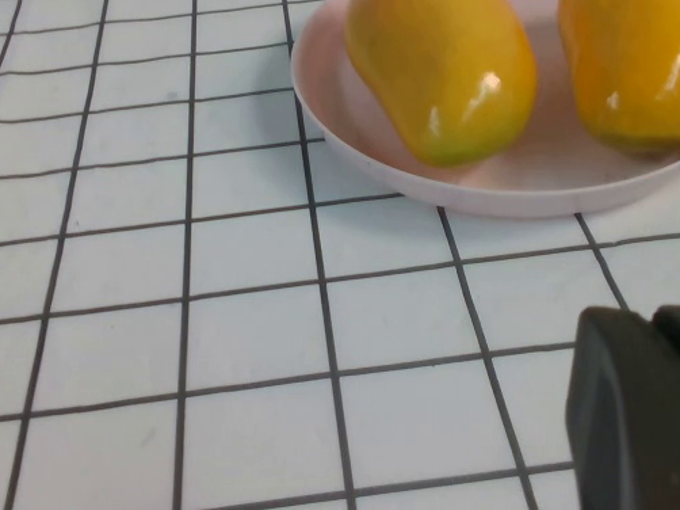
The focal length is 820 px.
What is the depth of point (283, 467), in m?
0.23
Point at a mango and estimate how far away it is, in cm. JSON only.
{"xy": [435, 41], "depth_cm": 30.0}
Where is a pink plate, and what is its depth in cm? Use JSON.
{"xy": [556, 171], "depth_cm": 31.0}
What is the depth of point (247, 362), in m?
0.26
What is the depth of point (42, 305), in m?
0.29
